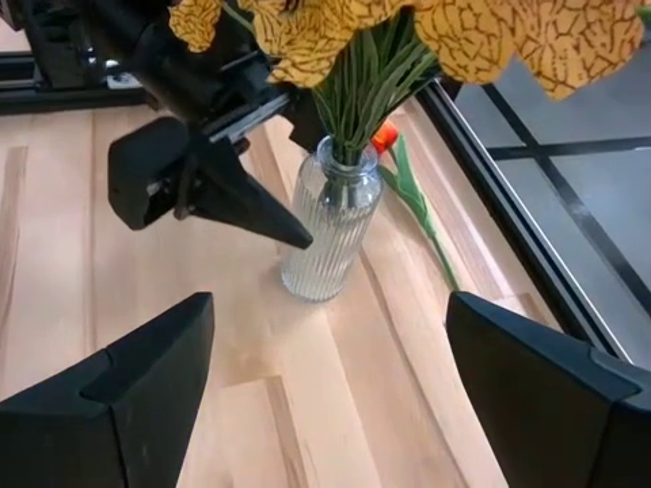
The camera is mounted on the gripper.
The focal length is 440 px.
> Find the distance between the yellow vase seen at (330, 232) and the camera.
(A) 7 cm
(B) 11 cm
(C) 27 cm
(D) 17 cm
C
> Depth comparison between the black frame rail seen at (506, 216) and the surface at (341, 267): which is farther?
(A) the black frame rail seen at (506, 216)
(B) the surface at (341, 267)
A
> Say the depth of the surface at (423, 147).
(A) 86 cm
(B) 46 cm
B
